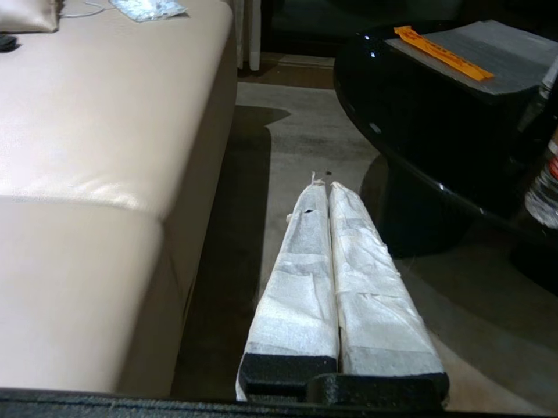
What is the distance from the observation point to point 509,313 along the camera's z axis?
2.916ft

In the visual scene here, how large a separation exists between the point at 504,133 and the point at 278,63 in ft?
4.587

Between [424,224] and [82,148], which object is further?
[424,224]

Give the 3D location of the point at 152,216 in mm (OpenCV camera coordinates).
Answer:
(-157, 9, 472)

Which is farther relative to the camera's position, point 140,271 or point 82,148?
point 82,148

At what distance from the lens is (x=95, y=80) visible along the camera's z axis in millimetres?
662

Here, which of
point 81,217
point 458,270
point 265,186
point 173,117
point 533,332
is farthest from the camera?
point 265,186

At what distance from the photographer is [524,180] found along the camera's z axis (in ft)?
1.785

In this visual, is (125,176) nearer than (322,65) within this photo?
Yes

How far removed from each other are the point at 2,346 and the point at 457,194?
1.749ft

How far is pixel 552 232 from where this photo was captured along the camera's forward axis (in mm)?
466

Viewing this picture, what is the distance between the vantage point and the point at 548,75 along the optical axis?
0.739 metres

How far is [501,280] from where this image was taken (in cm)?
96.0

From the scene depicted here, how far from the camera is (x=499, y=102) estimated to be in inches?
28.79

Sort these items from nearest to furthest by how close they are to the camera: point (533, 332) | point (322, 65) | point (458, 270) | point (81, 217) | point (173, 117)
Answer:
point (81, 217) → point (173, 117) → point (533, 332) → point (458, 270) → point (322, 65)

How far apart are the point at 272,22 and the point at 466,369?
1695 mm

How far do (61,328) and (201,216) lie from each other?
0.383m

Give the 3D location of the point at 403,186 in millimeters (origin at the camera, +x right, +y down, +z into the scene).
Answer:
(267, -47, 802)

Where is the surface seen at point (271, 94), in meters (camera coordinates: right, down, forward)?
(-0.034, -0.490, 1.620)

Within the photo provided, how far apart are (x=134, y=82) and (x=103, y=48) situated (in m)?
0.155

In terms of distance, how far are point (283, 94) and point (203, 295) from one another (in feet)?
3.376

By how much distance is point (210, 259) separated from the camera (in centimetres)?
95.8

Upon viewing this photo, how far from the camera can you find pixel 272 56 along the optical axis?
1.907m
